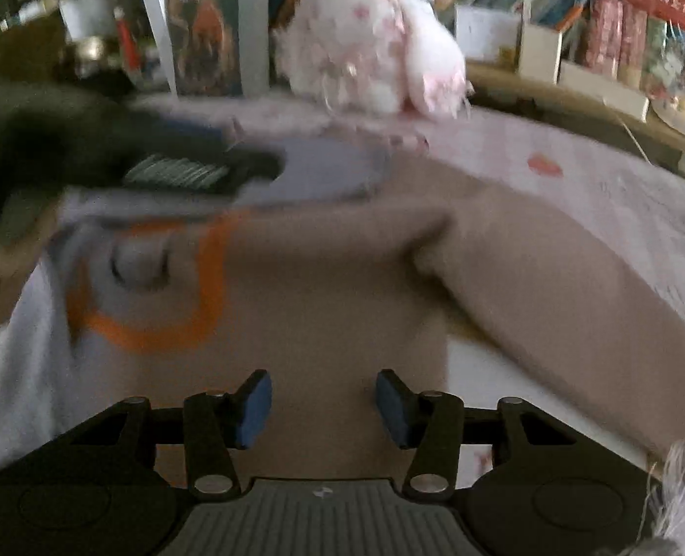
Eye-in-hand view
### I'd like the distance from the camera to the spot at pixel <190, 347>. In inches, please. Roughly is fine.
I'd estimate 7in.

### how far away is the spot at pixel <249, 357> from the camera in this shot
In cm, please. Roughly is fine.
I'd estimate 17cm.

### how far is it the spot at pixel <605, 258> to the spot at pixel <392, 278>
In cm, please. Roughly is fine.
About 15cm.

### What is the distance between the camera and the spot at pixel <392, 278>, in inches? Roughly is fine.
The camera is 8in from the spot at pixel <392, 278>.

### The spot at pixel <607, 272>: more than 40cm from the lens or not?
No.

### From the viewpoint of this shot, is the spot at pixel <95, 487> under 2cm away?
No.

